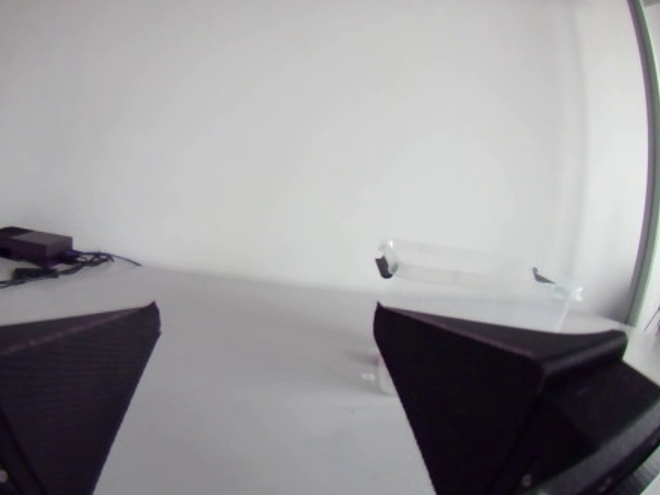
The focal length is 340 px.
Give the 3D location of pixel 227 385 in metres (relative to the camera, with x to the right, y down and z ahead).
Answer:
(-0.118, 0.171, 0.379)

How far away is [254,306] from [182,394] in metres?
0.31

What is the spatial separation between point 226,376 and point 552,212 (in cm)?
100.2

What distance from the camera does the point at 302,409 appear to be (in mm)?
362

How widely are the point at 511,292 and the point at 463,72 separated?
66.6 centimetres

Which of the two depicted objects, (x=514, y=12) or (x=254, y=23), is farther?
(x=514, y=12)

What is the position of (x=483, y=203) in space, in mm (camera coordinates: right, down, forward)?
(419, -109, 853)

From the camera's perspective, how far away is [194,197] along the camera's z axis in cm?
74.3

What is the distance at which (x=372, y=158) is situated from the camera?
0.79m

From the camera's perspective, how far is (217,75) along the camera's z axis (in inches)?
27.22

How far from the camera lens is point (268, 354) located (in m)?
0.47

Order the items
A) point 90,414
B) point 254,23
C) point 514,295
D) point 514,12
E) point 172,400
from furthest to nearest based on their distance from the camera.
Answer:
point 514,12
point 254,23
point 514,295
point 172,400
point 90,414

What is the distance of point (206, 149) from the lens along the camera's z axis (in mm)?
724

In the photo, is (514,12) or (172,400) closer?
(172,400)

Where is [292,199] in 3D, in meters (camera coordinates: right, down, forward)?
(-0.086, -0.111, 0.778)

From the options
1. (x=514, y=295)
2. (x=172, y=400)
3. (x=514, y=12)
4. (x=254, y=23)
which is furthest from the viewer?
(x=514, y=12)

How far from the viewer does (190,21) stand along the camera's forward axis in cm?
64.8

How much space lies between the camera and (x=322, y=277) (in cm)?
82.8

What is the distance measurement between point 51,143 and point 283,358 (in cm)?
81.1

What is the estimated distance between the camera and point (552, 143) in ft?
2.81

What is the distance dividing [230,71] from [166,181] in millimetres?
306

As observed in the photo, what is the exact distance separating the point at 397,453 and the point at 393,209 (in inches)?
23.56
